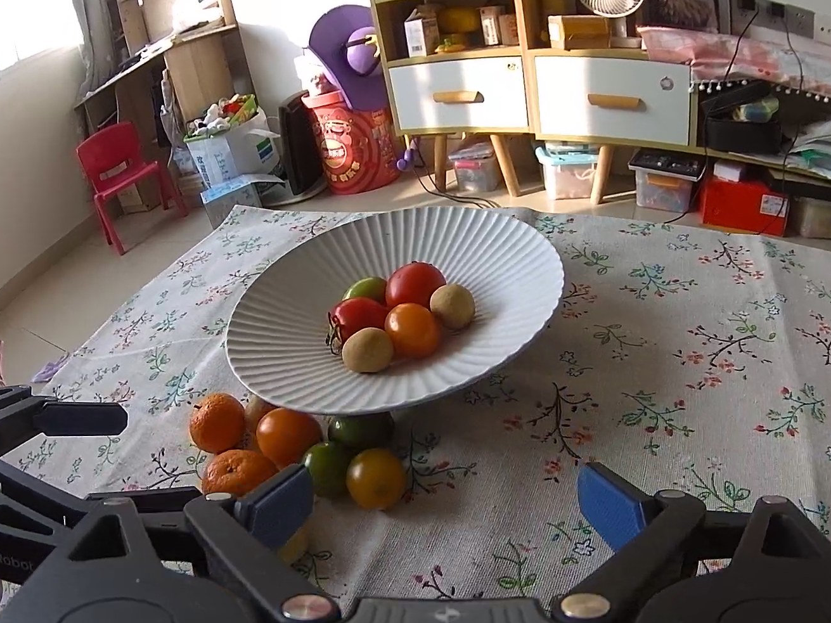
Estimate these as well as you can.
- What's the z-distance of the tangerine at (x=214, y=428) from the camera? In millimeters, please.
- It's 241 mm away.
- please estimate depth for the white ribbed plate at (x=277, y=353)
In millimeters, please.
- It's 270 mm away.
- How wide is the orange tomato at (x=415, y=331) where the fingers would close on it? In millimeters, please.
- Close to 27 mm.
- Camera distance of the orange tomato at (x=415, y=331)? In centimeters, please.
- Depth: 25.9 cm.
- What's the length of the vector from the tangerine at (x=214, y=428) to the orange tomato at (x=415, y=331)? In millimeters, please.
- About 126 mm, straight-line.
